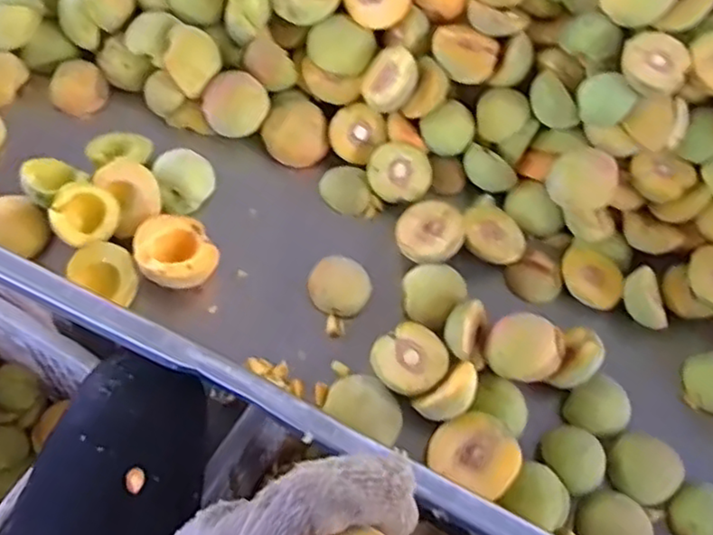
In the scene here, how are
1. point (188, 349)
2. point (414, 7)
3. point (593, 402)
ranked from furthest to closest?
point (414, 7), point (593, 402), point (188, 349)

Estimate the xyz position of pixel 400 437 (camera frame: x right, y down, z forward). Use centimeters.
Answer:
(3.5, 13.5, 53.0)

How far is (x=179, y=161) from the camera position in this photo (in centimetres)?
60.3

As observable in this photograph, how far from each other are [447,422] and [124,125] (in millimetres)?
415

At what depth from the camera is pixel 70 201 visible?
21.51 inches

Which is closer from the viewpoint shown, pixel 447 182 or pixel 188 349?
pixel 188 349

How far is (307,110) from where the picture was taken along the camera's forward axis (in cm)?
63.8

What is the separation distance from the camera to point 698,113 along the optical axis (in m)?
0.614

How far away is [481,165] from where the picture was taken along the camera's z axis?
65.4 centimetres

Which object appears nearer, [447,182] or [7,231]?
[7,231]

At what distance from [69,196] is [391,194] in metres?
0.283

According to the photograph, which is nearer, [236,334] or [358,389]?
[358,389]

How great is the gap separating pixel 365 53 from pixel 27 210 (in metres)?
0.336

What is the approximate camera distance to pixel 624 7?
57.9 centimetres

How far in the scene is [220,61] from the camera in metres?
0.630

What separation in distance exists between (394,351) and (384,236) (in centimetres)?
12.5

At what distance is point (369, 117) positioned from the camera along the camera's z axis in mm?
654

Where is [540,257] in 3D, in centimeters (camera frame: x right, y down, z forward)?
(17.1, -1.0, 61.8)

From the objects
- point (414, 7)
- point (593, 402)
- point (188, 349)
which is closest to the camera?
point (188, 349)

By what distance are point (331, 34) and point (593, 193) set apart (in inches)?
11.34

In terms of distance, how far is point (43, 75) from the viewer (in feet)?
2.164

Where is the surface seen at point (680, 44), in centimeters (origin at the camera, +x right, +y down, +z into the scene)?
(27.4, -18.8, 56.4)

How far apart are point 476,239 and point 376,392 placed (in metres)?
0.176
